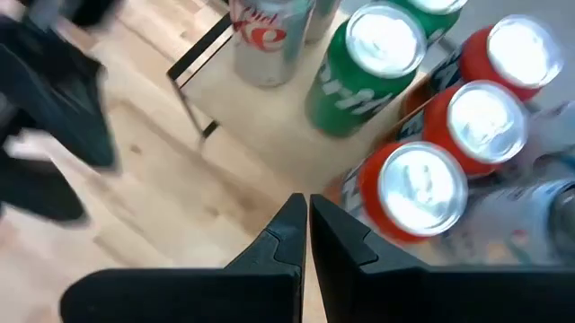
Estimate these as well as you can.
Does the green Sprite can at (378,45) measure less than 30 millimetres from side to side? nope
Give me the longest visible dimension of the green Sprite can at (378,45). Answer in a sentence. The length of the green Sprite can at (378,45) is about 123 millimetres.
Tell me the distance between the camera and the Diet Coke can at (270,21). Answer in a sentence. The range from the camera to the Diet Coke can at (270,21) is 205 millimetres.
